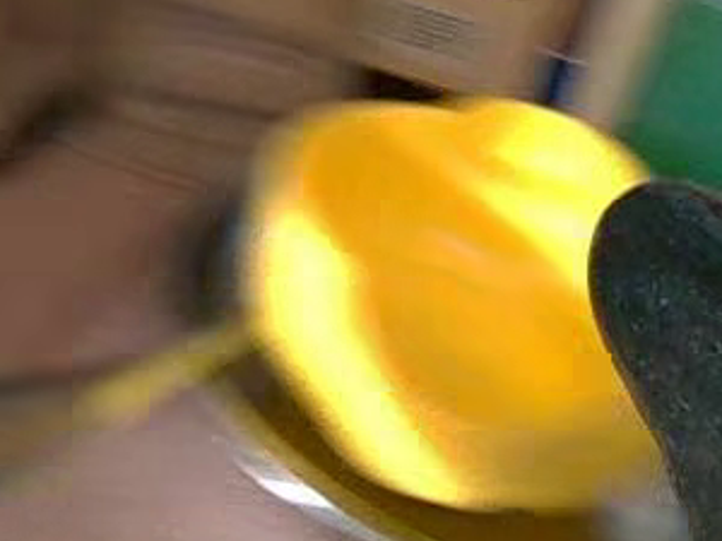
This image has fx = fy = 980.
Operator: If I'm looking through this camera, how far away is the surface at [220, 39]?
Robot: 12.4 in.
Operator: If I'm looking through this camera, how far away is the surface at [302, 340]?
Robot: 7.3 in.
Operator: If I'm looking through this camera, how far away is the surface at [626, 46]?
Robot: 13.4 in.
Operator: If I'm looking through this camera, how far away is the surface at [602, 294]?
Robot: 4.1 in.
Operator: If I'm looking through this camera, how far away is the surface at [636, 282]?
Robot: 3.9 in.
